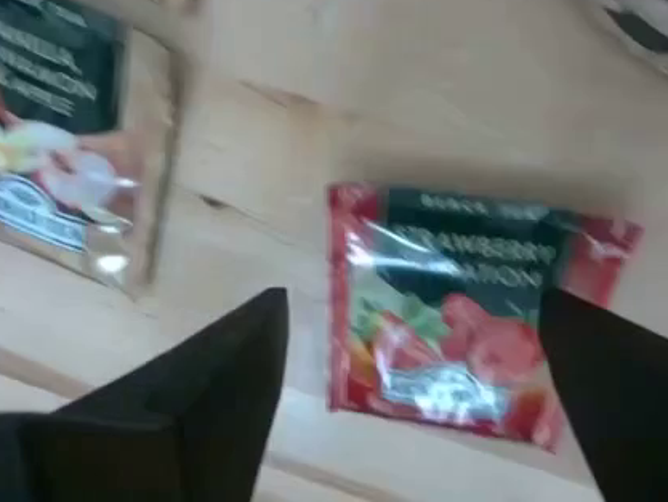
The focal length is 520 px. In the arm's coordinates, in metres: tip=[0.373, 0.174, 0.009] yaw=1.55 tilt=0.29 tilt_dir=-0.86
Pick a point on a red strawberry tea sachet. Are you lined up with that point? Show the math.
Red strawberry tea sachet: pixel (447, 259)
Spot straight below the gripper: (423, 269)
Offset right in the picture ≈ 0.005 m
Offset up in the picture ≈ 0.003 m
Picture right, in the arm's axes = (cos(yaw), sin(yaw)) = (cos(1.55), sin(1.55)) = (0.021, 1.000)
Picture up, in the arm's axes = (-sin(yaw), cos(yaw)) = (-1.000, 0.021)
Move = offset right · picture right + offset up · picture up = 0.005 · (0.021, 1.000) + 0.003 · (-1.000, 0.021) = (-0.003, 0.005) m
Goal = tip + move = (0.373, 0.174) + (-0.003, 0.005) = (0.370, 0.179) m
Length of the move = √((-0.003)² + 0.005²) = 0.006 m
Lined up (within 0.02 m)? 0.006 < 0.02, so yes
